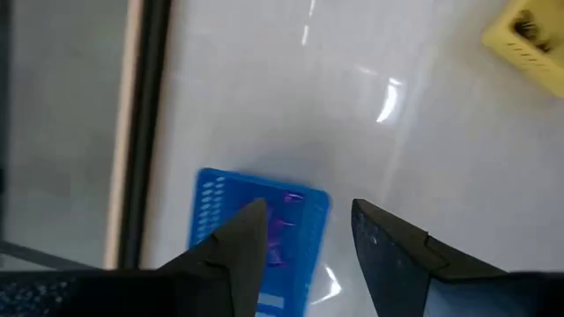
Query: How much does the wrist need to advance for the fingertips to be even with the blue basket located at 227,189?
Result: Around 166mm
Query: How much does the wrist need to advance for the fingertips to be even with the yellow basket located at 533,49?
Result: Around 119mm
Query: Is the yellow basket located at 533,49 left or right of the gripper, and by how much?
Result: Right 165mm
Query: Where is the blue basket located at 227,189 left-right relative to the gripper fingers, and how far?
Result: Left 68mm
